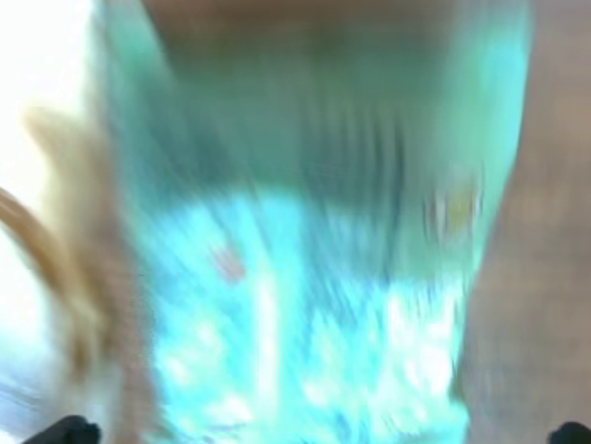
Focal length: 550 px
Please report the distance between the lens and the point at column 310, row 365. Use cm. A rough figure will do. -> The distance between the lens and the point at column 310, row 365 is 14cm.
Tell me how far into the scene the point at column 410, row 197 sits, measured from the camera. Use cm. A rough figure will do. -> The scene depth at the point at column 410, row 197 is 12cm.
How far away from the viewer does the point at column 176, row 243 sit (cm)? A rough figure will do. -> The distance from the camera to the point at column 176, row 243 is 14cm.
camera to the point at column 373, row 397 distance pls
Use cm. A rough figure will do. -> As far as I can tell, the point at column 373, row 397 is 14cm from the camera.
